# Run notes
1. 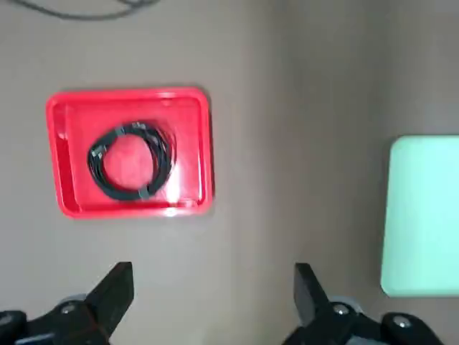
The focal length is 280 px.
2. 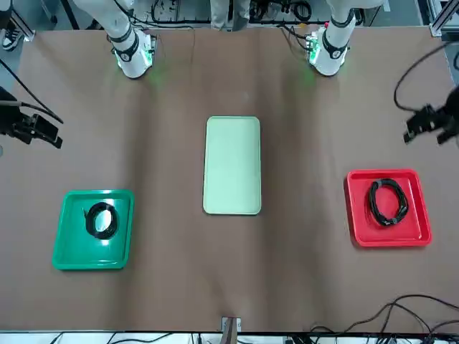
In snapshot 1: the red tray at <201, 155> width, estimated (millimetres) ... 348
